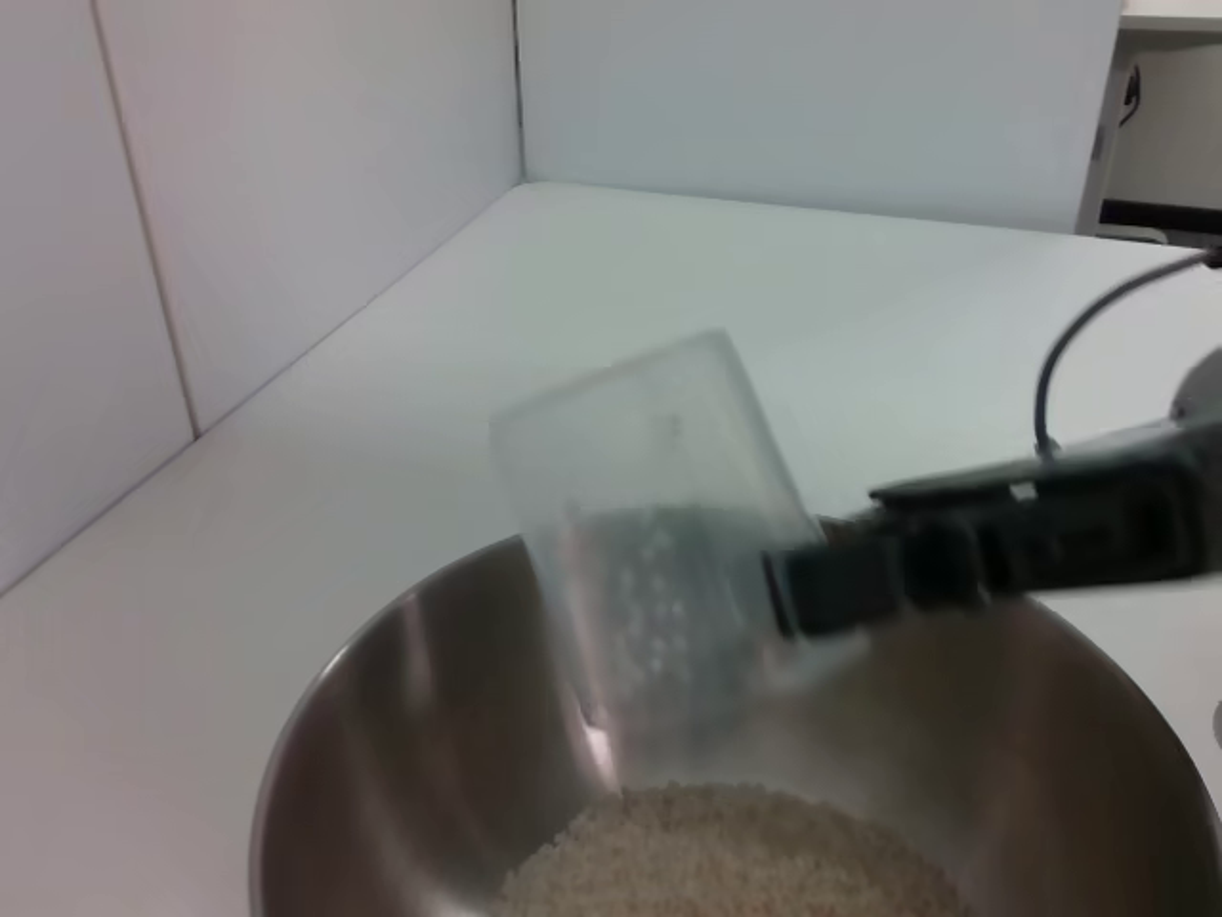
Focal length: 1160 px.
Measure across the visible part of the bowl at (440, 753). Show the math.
Actual span ≈ 21.8 cm
Opposite edges: (287, 727), (1167, 727)
Apparent span = 1167 − 287 = 880 px
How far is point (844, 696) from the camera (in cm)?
37.3
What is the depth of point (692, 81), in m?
0.802
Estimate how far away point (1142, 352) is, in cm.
63.1
